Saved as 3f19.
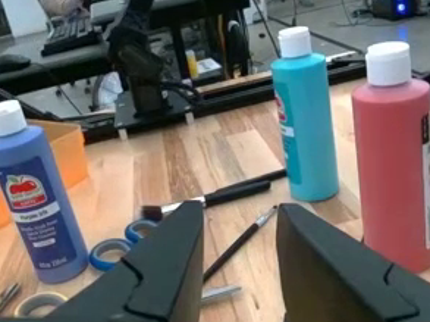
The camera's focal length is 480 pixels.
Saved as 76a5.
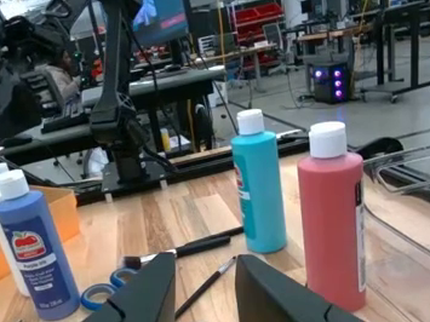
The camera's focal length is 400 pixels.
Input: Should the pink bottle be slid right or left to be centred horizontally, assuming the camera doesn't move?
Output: Left.
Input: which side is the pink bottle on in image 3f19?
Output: Right.
